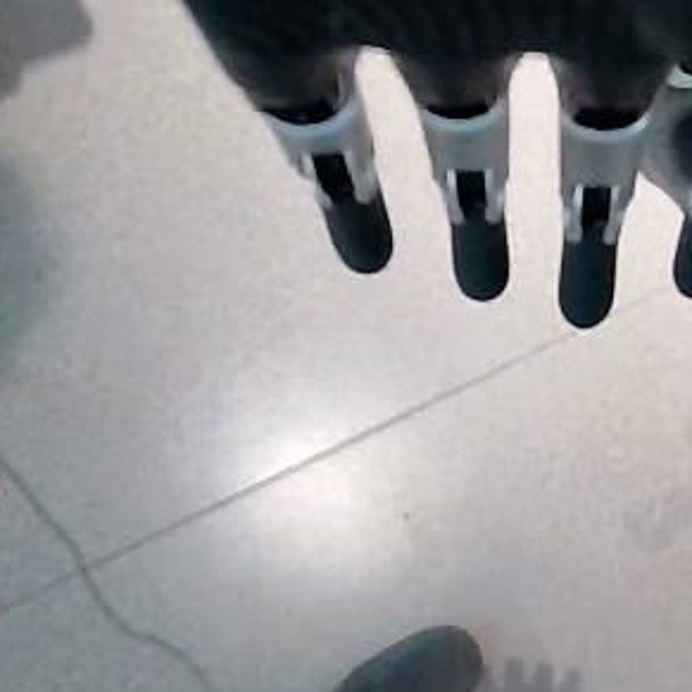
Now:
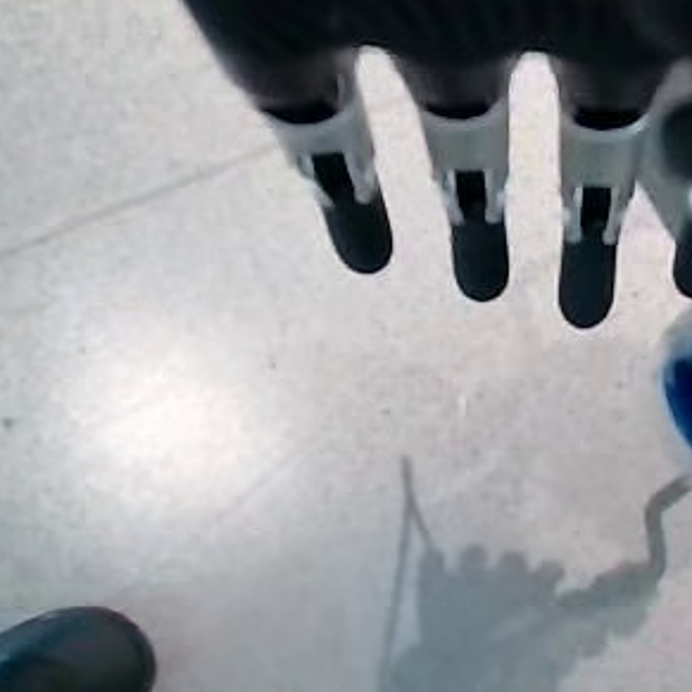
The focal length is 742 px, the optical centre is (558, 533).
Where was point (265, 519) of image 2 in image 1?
[547, 596]
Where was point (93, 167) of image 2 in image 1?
[445, 370]
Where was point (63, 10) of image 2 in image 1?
[424, 269]
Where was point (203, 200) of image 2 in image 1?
[508, 388]
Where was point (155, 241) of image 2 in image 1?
[481, 416]
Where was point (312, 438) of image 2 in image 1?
[575, 543]
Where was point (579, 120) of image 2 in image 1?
on the gripper
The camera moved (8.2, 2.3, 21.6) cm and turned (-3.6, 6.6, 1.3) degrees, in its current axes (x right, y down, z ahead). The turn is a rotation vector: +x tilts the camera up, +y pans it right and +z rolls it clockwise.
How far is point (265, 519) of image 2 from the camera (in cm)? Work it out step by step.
Match in image 1: (547, 596)
Lens distortion: small
With the camera's turn undone = (547, 596) rotated by (3.6, -6.6, -1.3) degrees = (462, 551)
Shift in x = 462 − 265 = 197 px
Pixels from centre = 462 − 558 = -96 px
Depth = (focal length × move right − pixels from centre × move ahead) ÷ shift = (742 × 8.2 − (-96) × 21.6) ÷ 197 = (6084.4 − (-2073.6)) ÷ 197 = 8158 ÷ 197 = 41.4 cm
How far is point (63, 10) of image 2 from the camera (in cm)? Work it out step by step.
Match in image 1: (424, 269)
Lens distortion: small
With the camera's turn undone = (424, 269) rotated by (3.6, -6.6, -1.3) degrees = (322, 211)
Shift in x = 322 − 63 = 259 px
Pixels from centre = 322 − 558 = -236 px
Depth = (focal length × move right − pixels from centre × move ahead) ÷ shift = (742 × 8.2 − (-236) × 21.6) ÷ 259 = (6084.4 − (-5097.6)) ÷ 259 = 11182 ÷ 259 = 43.2 cm
